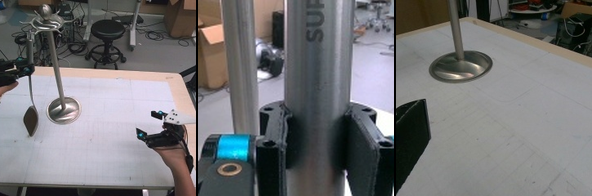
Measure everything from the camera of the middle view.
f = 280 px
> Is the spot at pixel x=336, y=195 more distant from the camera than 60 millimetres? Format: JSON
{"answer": true}
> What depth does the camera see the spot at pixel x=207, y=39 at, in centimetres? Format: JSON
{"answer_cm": 214.1}
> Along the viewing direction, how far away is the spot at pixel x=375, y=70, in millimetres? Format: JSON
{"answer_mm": 2962}
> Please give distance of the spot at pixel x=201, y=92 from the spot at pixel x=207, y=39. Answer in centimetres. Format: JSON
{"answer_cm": 47.1}
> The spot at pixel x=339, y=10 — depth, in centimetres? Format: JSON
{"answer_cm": 8.7}
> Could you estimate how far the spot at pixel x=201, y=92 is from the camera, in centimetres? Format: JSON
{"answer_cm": 235.7}
